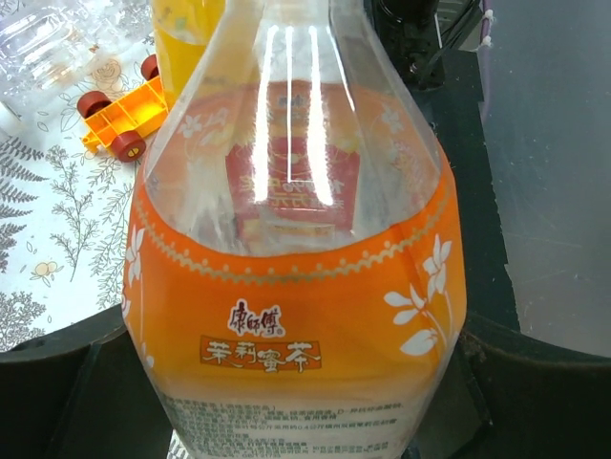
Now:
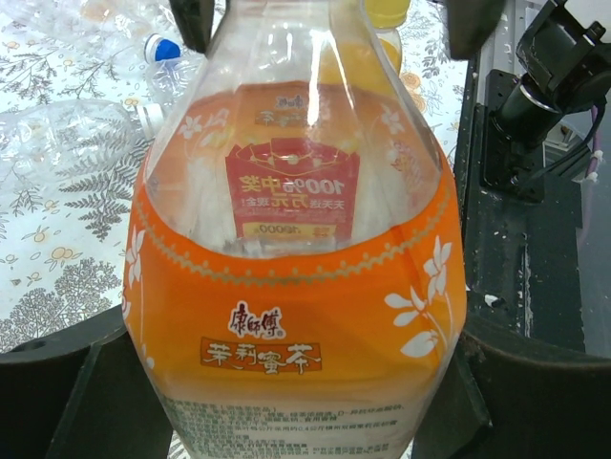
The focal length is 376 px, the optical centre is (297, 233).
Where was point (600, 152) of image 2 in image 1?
[490, 11]
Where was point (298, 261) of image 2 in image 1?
moved
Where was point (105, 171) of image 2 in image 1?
out of view
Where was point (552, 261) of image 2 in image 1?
[461, 143]
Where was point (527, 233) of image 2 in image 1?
[435, 122]
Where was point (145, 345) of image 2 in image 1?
on the gripper
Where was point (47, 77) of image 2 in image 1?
out of view
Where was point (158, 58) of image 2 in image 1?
out of view
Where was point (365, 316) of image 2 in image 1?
moved
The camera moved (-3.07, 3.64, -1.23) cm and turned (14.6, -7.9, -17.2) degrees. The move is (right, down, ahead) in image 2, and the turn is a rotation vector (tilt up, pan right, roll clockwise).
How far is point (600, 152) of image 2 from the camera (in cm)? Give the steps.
Match in image 1: (490, 11)
Lens distortion: small
With the camera's turn undone = (490, 11) rotated by (-14.6, 7.9, 17.2) degrees = (583, 182)
Parallax in y = 182 - 152 = 30 px
Pixels from centre = 182 - 233 = -51 px
Depth = (focal length · move down - pixels from centre · move ahead) / parallax = (376 · 3.64 - (-51) · (-1.23)) / 30 = (1368.64 - 62.73) / 30 = 1305.91 / 30 = 43.5 cm
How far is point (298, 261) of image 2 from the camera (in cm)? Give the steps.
Match in image 1: it moved, so can't triangulate
Estimated depth ≈ 6.1 cm
